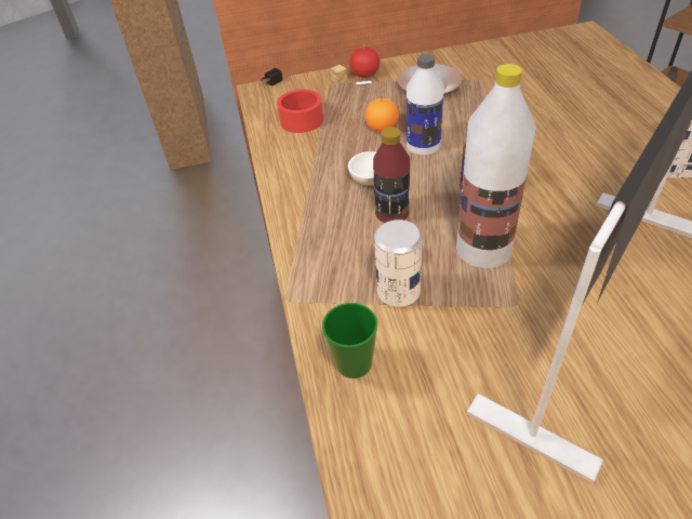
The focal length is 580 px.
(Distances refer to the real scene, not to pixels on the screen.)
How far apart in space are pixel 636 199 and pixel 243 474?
1244 millimetres

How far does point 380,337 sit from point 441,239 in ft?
0.735

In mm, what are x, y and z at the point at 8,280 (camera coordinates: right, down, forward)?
(-1191, 74, 2035)

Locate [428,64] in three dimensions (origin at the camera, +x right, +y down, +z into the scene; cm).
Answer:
(14.5, -34.1, 101.0)

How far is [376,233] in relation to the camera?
2.633ft

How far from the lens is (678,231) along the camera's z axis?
92.4cm

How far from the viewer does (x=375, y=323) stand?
0.734 metres

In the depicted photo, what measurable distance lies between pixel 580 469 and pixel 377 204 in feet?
1.663

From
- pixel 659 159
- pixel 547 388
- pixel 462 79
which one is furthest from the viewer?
pixel 462 79

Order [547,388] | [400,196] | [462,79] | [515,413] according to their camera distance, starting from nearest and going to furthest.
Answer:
[547,388] < [515,413] < [400,196] < [462,79]

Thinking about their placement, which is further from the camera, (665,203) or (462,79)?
(462,79)

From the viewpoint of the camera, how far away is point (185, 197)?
2294 mm

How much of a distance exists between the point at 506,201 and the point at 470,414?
29.7cm

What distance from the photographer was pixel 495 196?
80.1 centimetres

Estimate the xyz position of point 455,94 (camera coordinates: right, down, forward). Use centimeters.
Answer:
(24.1, -36.3, 126.9)

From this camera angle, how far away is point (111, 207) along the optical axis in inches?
89.89

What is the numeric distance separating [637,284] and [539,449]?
12.99 inches

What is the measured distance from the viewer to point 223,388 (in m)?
1.664

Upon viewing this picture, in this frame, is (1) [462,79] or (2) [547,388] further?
(1) [462,79]

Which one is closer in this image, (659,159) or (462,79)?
(659,159)

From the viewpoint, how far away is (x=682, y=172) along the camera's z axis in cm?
101.5

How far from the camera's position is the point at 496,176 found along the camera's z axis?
2.552 ft

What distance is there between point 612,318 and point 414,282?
28.5 cm
